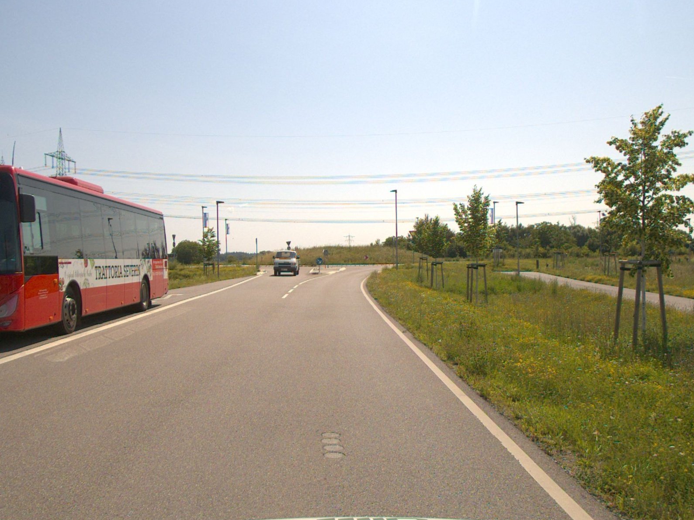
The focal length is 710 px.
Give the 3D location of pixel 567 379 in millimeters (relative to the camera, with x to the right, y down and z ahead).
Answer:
(2429, 1259, 7846)

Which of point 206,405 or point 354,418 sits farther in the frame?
point 206,405

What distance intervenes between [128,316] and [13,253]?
18.2ft

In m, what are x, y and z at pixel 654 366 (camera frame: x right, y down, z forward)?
(3.61, 1.19, 8.35)

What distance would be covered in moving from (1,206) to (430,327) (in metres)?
7.88

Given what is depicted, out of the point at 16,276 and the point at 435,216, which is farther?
the point at 435,216

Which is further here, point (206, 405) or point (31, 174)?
point (31, 174)

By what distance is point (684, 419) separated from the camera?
6.19 meters

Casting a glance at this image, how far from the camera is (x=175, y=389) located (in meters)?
7.89

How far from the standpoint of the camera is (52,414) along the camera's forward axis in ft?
22.1

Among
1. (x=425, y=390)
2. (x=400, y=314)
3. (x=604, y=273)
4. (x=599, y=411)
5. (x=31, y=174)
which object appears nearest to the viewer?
(x=599, y=411)

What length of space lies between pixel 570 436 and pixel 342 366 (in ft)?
13.8

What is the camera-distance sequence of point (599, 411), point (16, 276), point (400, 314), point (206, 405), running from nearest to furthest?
point (599, 411) → point (206, 405) → point (16, 276) → point (400, 314)

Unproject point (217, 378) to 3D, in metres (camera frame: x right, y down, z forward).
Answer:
(-1.59, 1.40, 8.70)

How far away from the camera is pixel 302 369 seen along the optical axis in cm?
968

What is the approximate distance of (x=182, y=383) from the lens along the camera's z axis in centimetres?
838

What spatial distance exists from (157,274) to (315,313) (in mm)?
5695

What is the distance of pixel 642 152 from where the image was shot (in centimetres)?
1275

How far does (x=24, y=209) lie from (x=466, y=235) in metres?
17.6

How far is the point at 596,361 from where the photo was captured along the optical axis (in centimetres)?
915

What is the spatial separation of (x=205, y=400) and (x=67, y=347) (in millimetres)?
5582

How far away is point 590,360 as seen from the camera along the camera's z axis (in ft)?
29.9

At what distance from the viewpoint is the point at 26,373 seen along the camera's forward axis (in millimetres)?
9040
